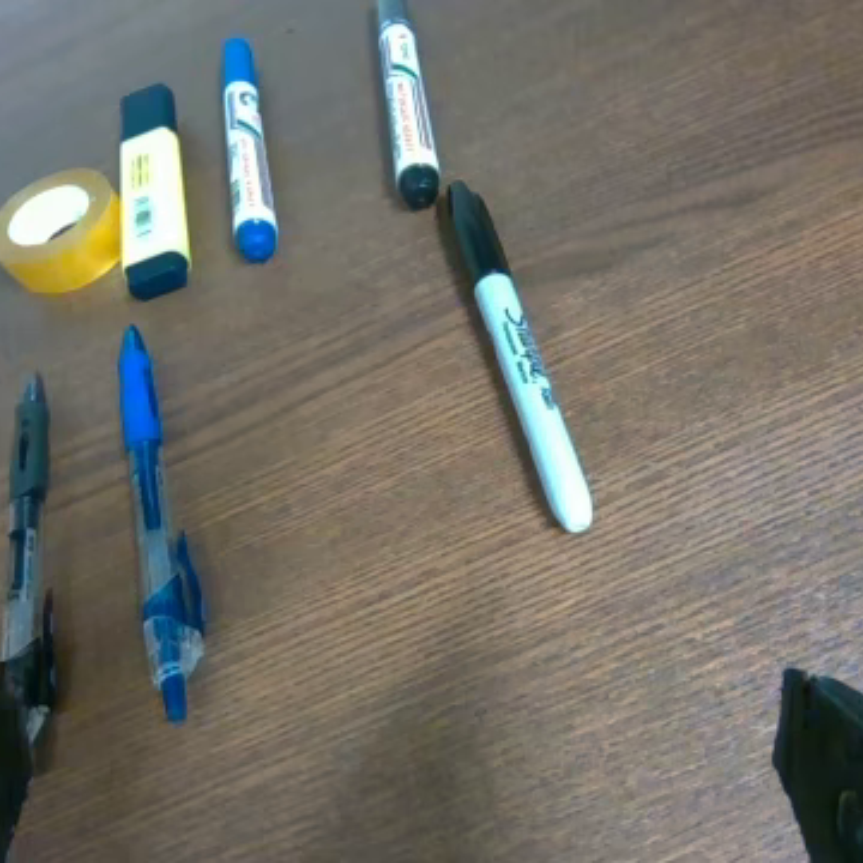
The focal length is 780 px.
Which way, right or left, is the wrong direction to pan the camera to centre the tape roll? right
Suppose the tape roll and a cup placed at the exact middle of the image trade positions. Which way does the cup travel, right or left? left
